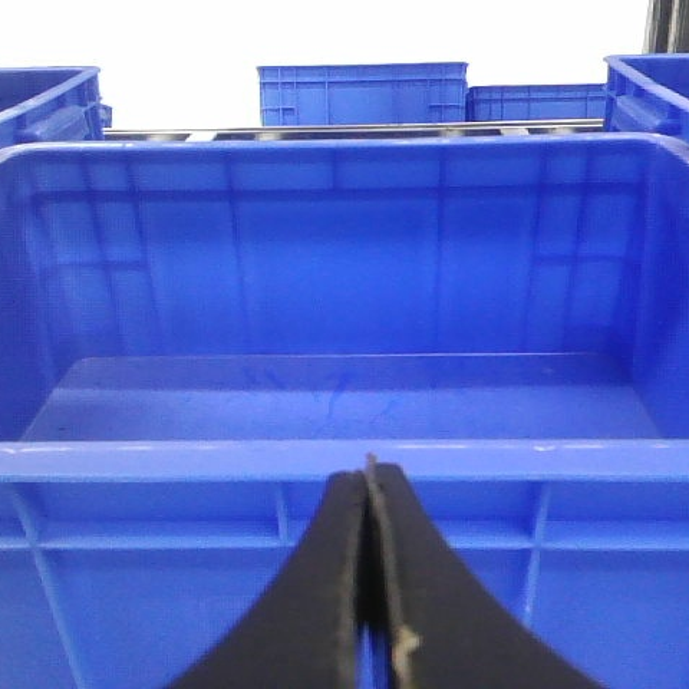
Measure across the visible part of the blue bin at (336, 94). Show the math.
Actual span ≈ 42.0 cm
Edges: (260, 96), (466, 92)
Span in pixels = √((466 − 260)² + (96 − 92)²) = 206 px
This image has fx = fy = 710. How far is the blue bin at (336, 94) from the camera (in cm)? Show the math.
Distance from the camera = focal length × actual span / span in pixels = 710 × 42.0 / 206 = 144.8 cm
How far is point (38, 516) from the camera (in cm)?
19.4
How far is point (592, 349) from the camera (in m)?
0.518
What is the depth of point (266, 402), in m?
0.479
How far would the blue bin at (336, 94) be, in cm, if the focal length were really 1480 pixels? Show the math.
Distance from the camera = focal length × actual span / span in pixels = 1480 × 42.0 / 206 = 301.7 cm
